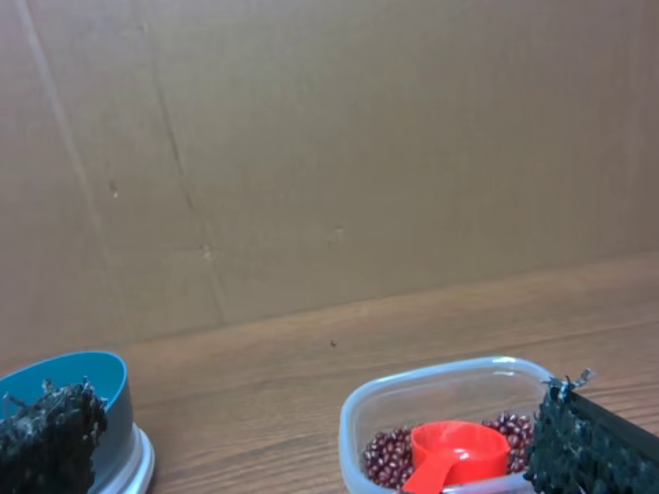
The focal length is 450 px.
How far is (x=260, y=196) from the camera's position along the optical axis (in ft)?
1.990

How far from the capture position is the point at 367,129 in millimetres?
581

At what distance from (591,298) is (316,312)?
1.163ft

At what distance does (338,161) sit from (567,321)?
13.31 inches

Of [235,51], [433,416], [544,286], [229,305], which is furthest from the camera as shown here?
[229,305]

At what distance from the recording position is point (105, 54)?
0.548 metres

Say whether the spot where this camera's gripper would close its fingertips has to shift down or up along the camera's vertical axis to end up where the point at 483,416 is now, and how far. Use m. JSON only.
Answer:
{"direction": "down", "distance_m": 0.101}

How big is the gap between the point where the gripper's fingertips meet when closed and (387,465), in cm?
26.6

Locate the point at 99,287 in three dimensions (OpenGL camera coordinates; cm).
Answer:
(-33.5, -5.9, -64.4)

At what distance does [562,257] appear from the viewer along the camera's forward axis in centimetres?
64.2

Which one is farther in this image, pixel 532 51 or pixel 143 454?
pixel 532 51

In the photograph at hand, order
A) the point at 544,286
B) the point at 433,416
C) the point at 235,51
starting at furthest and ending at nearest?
1. the point at 544,286
2. the point at 235,51
3. the point at 433,416

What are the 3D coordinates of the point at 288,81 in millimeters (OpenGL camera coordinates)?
(-51, 209, -562)

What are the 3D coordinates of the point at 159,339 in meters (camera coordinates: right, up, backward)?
(-0.253, -0.138, -0.661)

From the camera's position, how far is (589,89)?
1.873ft

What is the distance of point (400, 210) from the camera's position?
61.6 centimetres

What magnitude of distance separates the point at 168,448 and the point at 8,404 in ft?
0.491

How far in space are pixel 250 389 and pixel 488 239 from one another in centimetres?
37.9

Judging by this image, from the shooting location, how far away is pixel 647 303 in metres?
0.509

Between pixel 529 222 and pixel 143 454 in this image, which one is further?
pixel 529 222

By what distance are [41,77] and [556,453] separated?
67.2 cm

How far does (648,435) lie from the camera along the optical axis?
71 millimetres

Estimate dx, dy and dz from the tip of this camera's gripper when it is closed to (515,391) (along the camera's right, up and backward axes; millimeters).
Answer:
(146, -78, -251)

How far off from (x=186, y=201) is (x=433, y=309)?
1.194ft

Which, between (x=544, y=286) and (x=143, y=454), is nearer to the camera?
(x=143, y=454)

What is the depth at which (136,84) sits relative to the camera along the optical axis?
1.837ft

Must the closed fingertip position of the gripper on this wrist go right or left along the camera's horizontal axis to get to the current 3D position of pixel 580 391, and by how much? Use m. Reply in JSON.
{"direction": "right", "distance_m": 0.228}
